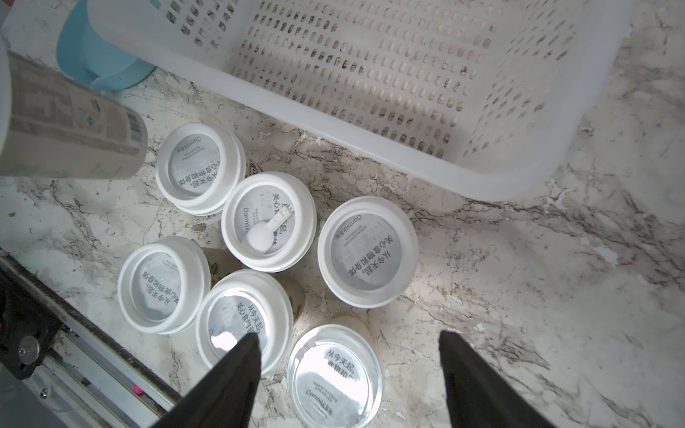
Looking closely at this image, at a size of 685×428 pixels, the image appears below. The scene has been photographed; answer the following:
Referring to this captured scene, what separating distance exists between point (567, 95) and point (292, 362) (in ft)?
0.74

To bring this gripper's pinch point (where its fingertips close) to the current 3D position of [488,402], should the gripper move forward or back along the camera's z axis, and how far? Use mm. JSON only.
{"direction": "back", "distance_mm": 38}

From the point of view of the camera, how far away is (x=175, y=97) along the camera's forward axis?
290 mm

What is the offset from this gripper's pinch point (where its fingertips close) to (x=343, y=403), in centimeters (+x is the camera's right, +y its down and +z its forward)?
(-0.1, 7.4, 7.2)

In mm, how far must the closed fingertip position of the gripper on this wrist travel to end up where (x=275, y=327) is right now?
83

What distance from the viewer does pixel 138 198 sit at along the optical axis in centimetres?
28.6

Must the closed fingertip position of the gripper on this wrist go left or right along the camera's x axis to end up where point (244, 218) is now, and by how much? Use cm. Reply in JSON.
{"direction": "left", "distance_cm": 7.6}

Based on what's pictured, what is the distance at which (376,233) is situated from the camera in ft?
0.54

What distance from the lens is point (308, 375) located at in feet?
0.56

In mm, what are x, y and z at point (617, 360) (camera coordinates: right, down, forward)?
(221, 113, 194)

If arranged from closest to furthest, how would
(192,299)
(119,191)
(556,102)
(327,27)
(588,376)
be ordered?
1. (556,102)
2. (192,299)
3. (588,376)
4. (327,27)
5. (119,191)

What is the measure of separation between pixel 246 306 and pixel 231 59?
255mm

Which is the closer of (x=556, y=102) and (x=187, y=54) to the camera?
(x=556, y=102)

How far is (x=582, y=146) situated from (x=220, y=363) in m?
0.30

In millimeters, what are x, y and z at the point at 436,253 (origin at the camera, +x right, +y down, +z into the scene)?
(86, 36, 225)

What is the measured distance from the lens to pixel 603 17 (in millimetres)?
126

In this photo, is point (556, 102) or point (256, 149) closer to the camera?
point (556, 102)

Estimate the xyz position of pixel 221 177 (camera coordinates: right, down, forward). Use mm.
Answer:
(-91, -24, 179)

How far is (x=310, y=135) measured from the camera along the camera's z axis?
10.10 inches

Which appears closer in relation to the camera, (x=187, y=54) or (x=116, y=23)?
(x=116, y=23)

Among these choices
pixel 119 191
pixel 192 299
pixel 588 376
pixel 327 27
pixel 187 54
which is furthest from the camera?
pixel 119 191

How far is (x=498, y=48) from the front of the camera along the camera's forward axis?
230 millimetres

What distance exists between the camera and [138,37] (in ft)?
0.57

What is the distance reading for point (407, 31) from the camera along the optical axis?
9.76 inches

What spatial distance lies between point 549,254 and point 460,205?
0.08 meters

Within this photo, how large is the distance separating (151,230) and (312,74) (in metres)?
0.25

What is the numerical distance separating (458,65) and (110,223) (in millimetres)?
424
